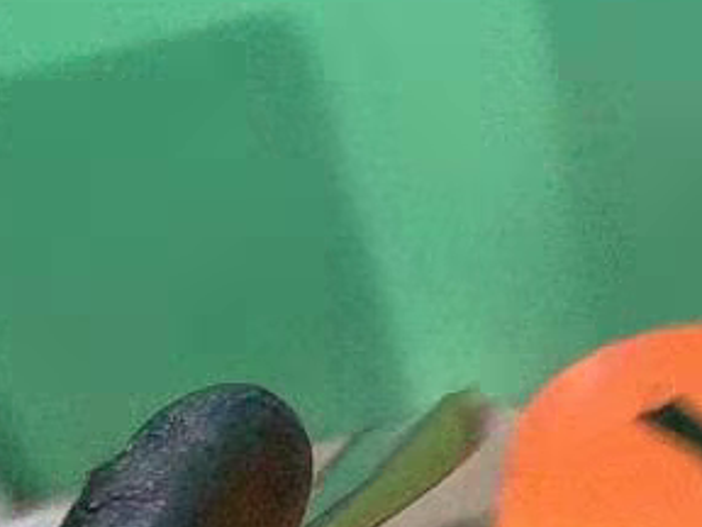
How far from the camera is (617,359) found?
329 mm

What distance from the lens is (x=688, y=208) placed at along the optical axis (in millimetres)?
382

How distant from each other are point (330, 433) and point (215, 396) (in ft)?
1.14

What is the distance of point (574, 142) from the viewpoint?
37.8 cm

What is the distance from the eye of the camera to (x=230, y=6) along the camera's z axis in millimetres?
372

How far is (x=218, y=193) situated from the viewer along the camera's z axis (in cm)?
40.0

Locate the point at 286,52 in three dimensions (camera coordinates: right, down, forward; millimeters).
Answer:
(-22, -76, 377)

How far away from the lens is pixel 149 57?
1.253ft

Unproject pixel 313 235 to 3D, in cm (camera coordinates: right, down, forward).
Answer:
(-1.4, -1.0, 40.3)

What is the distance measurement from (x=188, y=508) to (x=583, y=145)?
0.33 metres

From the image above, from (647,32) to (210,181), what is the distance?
0.569 feet

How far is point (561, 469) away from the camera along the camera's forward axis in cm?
28.4

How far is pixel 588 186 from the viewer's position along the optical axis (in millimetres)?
384

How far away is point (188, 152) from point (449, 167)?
0.10 m

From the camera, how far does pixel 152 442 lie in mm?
84

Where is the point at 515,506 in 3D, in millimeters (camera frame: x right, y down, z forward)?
(46, 68, 270)
